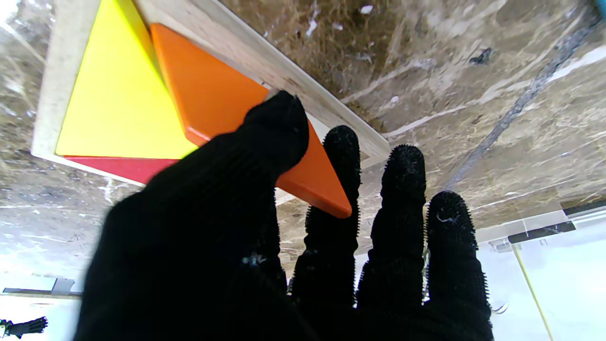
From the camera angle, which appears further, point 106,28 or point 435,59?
point 435,59

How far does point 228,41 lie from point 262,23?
0.054 feet

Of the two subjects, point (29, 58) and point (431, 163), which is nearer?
point (29, 58)

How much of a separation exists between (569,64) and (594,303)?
0.278 meters

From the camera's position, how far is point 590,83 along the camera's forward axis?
13.2 cm

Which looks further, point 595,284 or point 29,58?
point 595,284

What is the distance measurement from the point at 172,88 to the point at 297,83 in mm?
52

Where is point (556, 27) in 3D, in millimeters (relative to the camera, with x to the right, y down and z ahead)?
(105, -62, 106)

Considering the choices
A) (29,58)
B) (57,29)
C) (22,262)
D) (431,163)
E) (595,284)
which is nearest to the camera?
(57,29)

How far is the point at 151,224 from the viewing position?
0.047 meters

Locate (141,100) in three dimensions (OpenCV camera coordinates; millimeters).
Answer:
(-78, -35, 122)

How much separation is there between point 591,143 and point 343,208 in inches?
8.09

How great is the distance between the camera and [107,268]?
0.143 feet

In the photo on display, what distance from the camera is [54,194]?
0.779 ft

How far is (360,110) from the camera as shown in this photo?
0.148m

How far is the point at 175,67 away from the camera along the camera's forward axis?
0.095 meters

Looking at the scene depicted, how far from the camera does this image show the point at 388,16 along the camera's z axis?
10.2cm

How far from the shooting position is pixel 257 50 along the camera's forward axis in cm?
10.4

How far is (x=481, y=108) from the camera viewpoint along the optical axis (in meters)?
0.149

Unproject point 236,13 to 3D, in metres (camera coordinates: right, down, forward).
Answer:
(-0.027, -0.062, 0.099)

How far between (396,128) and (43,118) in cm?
19.4

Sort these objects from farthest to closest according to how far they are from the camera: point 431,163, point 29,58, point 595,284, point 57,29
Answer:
point 595,284 > point 431,163 > point 29,58 > point 57,29

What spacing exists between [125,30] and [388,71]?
0.111m
